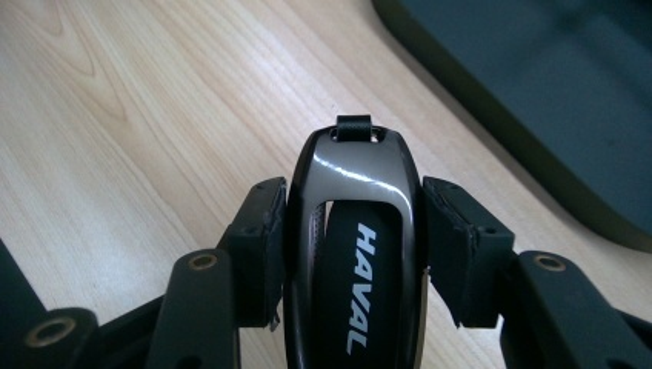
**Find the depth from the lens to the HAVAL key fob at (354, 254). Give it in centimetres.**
8.1 cm

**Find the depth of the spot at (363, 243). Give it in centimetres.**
8.1 cm

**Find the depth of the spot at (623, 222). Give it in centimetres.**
16.8 cm

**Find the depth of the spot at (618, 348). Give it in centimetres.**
4.6 cm

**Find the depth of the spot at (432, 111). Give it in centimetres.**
20.7 cm

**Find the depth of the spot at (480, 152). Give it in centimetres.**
20.2 cm

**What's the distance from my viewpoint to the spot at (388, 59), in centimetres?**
21.4 cm

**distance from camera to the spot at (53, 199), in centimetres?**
20.1 cm

